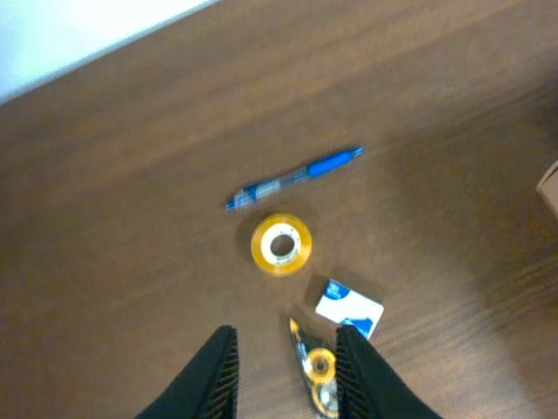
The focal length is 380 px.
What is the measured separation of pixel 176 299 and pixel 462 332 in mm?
268

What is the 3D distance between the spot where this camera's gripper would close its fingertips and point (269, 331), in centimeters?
27.2

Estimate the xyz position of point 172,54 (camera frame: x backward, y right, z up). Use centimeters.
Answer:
(-41.4, -11.6, 16.9)

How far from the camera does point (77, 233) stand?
0.404 metres

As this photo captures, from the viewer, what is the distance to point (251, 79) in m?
0.394

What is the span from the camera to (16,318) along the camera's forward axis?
15.85 inches

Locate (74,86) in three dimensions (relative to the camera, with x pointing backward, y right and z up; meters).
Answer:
(-0.431, -0.230, 0.138)

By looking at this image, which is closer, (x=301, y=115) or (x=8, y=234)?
(x=301, y=115)

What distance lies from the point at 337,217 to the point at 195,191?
14.5 cm

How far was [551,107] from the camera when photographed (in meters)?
0.338

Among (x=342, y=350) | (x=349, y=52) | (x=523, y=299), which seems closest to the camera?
(x=342, y=350)

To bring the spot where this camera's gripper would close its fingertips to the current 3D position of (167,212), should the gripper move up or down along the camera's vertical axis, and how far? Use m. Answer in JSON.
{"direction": "up", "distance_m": 0.031}

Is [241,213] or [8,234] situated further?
[8,234]

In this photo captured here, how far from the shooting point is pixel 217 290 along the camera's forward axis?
1.209 ft

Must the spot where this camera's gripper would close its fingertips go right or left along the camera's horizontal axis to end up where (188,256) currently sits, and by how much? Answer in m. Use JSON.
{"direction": "left", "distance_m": 0.091}

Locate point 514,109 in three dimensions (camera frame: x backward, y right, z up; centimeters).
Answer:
(-34.4, 22.0, 9.3)

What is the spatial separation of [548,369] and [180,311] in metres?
0.333

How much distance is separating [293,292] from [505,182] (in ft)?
0.721

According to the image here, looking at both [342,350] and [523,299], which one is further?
[523,299]

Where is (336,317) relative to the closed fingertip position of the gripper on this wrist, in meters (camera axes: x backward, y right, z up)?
(-0.236, 0.049, -0.061)

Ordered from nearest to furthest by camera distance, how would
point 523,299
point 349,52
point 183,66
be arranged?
1. point 523,299
2. point 349,52
3. point 183,66

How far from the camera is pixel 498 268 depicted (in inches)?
12.90

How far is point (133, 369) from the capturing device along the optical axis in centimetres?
37.3

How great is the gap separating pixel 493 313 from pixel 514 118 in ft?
0.592

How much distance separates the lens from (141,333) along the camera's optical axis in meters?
0.376

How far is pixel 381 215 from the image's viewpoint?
0.351 metres

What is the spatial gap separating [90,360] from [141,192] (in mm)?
176
